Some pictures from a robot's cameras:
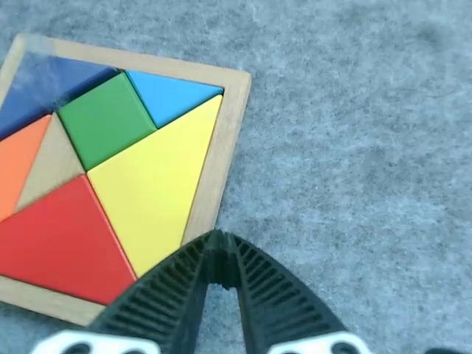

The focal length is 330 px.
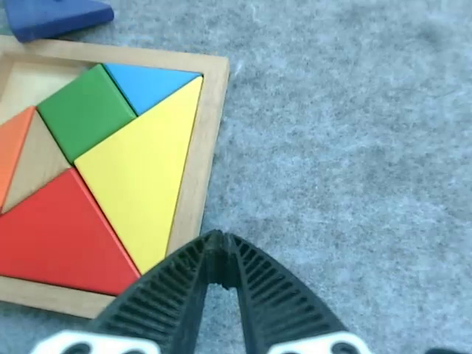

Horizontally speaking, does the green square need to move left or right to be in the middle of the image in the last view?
Right

